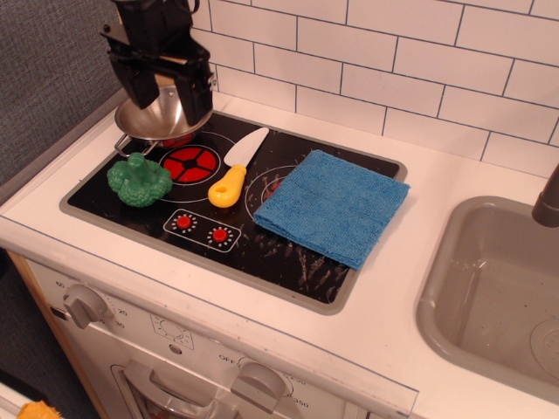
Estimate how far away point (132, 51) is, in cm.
43.1
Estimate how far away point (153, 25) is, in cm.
37.9
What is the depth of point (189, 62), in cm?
39.9
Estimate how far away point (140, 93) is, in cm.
45.0
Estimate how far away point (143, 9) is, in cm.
36.7
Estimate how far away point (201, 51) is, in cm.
38.8
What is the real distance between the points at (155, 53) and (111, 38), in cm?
4.9
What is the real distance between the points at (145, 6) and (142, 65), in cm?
6.4
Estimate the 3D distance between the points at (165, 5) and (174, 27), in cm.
1.9
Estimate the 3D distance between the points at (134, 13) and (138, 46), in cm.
2.9
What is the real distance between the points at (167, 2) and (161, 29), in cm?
1.9
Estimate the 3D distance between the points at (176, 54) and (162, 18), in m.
0.03
